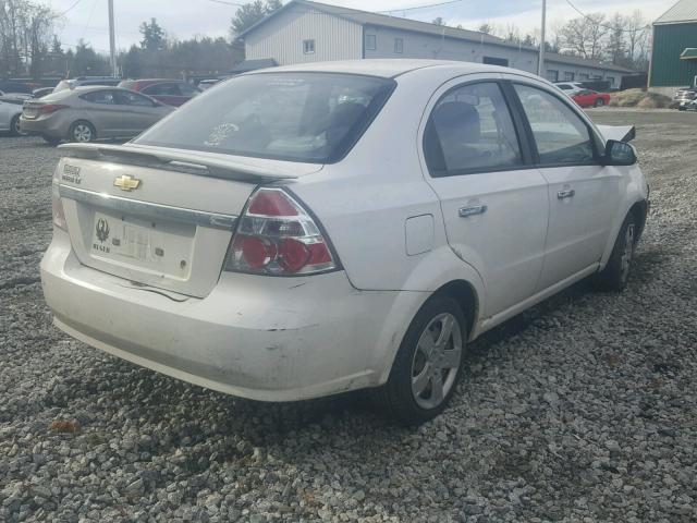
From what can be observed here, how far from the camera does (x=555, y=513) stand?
2824 millimetres

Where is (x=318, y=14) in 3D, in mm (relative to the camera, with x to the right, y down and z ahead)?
(-1971, -16237, 48188)

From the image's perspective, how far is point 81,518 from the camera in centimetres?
271

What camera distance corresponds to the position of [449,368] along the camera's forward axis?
362 centimetres

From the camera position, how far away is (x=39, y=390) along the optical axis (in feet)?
12.1

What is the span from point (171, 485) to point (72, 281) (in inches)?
41.1

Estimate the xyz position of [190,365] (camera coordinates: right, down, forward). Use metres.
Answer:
(-0.63, 0.41, 2.90)

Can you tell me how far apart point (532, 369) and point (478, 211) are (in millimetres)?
1123

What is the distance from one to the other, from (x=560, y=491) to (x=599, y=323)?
223cm

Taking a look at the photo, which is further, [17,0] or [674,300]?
[17,0]

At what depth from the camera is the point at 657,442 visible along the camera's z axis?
335cm

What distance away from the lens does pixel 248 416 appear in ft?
11.4

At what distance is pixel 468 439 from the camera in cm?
336

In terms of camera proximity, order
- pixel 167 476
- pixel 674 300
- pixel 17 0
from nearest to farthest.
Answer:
pixel 167 476 → pixel 674 300 → pixel 17 0

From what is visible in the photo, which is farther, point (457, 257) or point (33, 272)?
point (33, 272)

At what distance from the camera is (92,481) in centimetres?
292

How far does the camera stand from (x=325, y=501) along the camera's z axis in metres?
2.86

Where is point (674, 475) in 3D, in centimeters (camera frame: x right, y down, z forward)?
(137, 90, 308)

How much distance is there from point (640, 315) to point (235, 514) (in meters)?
3.47

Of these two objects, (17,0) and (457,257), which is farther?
(17,0)

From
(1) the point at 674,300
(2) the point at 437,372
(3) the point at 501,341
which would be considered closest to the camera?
(2) the point at 437,372

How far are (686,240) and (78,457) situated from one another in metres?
6.28

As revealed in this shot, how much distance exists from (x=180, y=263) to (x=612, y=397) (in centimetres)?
233
